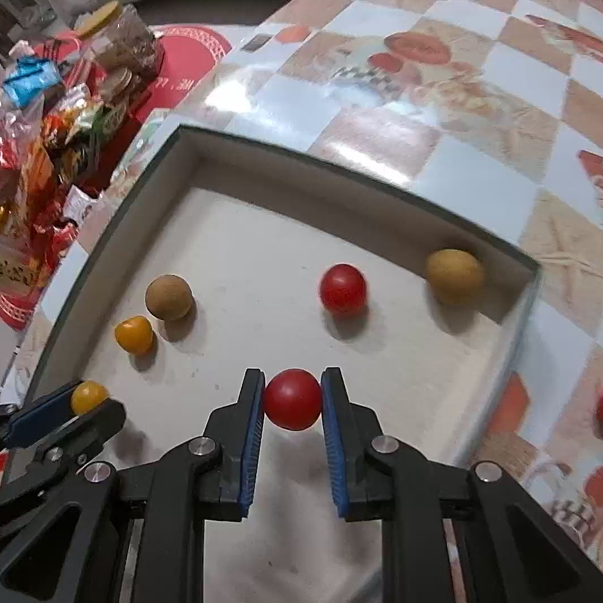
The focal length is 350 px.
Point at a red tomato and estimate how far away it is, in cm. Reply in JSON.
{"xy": [292, 399], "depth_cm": 10.7}
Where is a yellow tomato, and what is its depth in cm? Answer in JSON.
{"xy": [89, 396], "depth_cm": 14.6}
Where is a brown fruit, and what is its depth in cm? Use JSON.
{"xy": [168, 296], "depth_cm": 16.6}
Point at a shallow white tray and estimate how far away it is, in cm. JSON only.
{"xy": [518, 314], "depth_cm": 12.2}
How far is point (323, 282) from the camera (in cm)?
15.2
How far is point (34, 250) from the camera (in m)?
0.486
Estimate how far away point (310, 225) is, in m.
0.180
